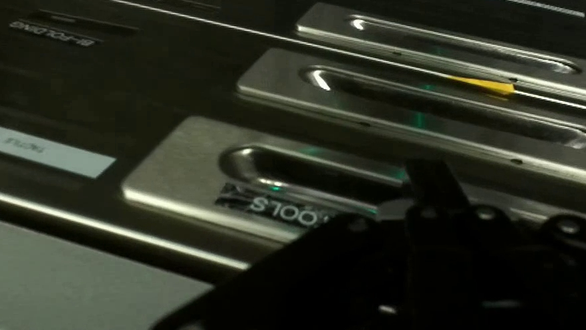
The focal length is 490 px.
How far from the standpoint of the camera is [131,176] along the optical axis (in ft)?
0.611

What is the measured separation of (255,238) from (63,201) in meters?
0.068

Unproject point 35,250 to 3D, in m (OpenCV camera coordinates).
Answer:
(-0.078, 0.026, 0.158)

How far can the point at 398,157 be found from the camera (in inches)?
8.21

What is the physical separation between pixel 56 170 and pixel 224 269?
7.9cm

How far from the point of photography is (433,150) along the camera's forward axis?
21.4cm

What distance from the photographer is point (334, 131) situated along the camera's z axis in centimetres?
22.3

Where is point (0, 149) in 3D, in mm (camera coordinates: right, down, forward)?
(-110, -6, 199)

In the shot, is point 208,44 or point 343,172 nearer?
point 343,172

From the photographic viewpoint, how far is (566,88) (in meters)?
0.274

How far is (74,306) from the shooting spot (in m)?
0.141

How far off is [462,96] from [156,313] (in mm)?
195

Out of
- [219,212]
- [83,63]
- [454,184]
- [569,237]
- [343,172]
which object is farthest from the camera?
[83,63]

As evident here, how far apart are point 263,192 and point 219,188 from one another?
1.6 centimetres

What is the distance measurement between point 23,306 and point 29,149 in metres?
0.079

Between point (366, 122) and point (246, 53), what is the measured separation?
0.096 m

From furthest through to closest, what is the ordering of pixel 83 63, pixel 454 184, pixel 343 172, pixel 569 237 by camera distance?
pixel 83 63
pixel 343 172
pixel 454 184
pixel 569 237

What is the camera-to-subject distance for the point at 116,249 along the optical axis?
16.9 centimetres

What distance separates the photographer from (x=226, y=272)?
15.9 cm

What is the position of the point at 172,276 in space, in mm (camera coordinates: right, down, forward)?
(-36, 34, 152)

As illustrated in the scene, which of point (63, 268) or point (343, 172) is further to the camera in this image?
point (343, 172)

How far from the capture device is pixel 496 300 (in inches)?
3.79

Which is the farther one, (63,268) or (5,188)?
(5,188)
